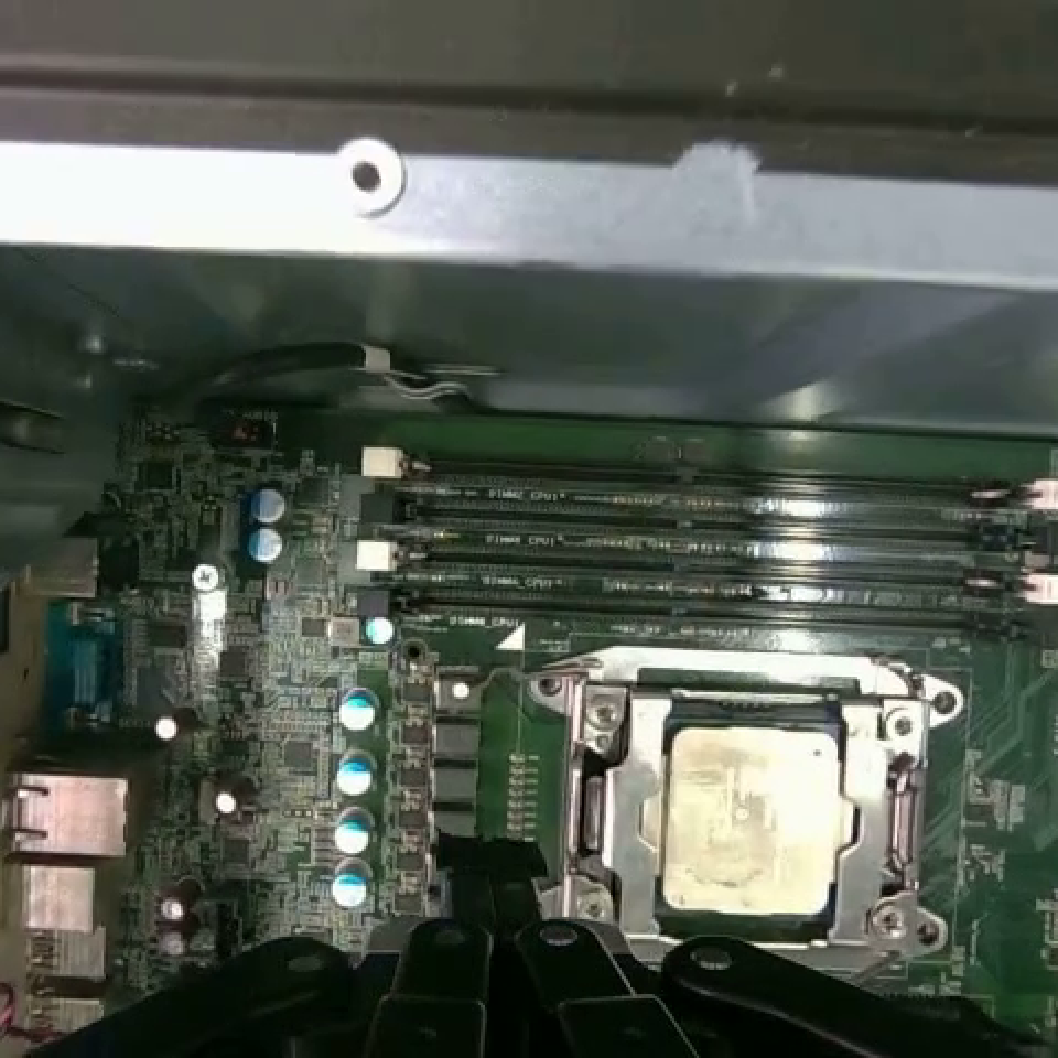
Turning the image 90 degrees clockwise, in which half would the motherboard at 796,688 land, top or bottom?
bottom

Someone sees this photo directly on a screen. Which half, left or right, should they look at to find the part of the motherboard at 796,688?
right

